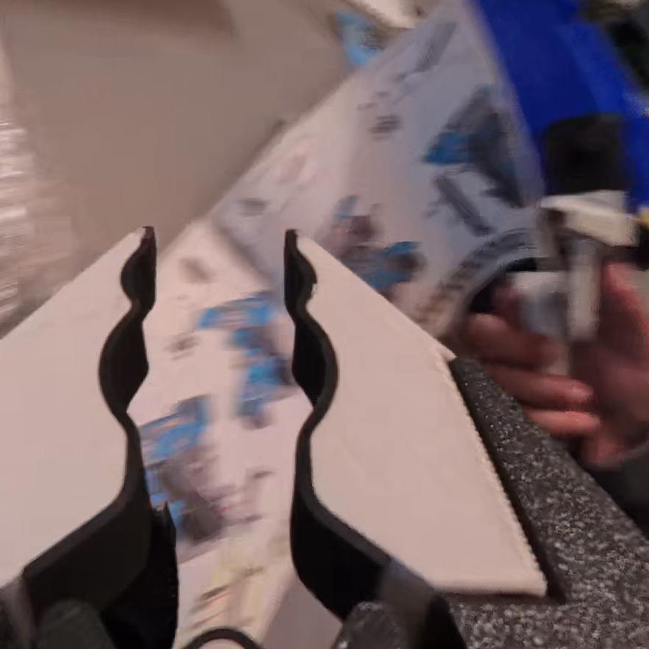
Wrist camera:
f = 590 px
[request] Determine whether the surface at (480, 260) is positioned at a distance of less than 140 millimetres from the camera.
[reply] no
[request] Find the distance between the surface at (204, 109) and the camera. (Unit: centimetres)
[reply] about 34.4 centimetres
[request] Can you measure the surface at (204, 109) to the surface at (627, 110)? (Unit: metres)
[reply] about 0.638 metres
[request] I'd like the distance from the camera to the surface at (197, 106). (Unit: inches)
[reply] about 13.4 inches
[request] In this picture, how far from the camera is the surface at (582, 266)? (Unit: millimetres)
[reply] about 278 millimetres
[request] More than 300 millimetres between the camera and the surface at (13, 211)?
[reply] no
